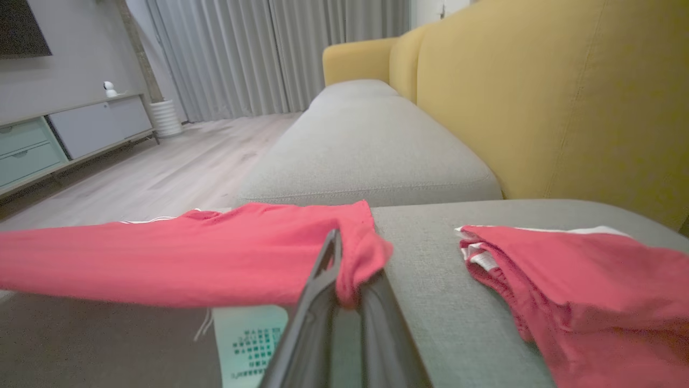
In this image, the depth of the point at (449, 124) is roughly 85.7 cm.
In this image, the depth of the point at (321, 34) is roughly 309.8 cm.
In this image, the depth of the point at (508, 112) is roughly 51.2 cm.
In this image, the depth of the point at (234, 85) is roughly 340.7 cm.
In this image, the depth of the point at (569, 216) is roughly 31.9 cm.
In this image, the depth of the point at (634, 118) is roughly 35.6 cm.
